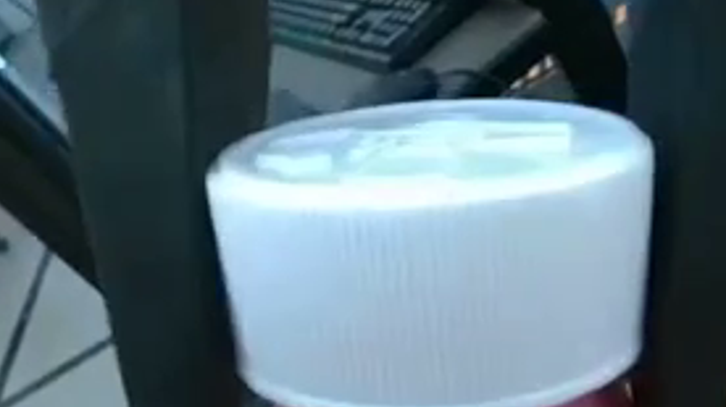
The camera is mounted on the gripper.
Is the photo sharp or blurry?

The photo is rather blurry, with soft edges throughout.

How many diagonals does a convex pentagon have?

A convex pentagon has five diagonals.

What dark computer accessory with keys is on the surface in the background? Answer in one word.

Keyboard

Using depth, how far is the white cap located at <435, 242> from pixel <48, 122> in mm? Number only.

372

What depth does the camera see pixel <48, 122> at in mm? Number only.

404

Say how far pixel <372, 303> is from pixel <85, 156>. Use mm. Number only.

28

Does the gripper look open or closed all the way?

The gripper is open, with its dark fingers spread apart on either side of a white object.

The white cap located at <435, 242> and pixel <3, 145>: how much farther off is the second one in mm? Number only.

329

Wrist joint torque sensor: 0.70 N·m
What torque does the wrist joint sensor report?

The wrist joint sensor reports a torque of 0.70 N·m.

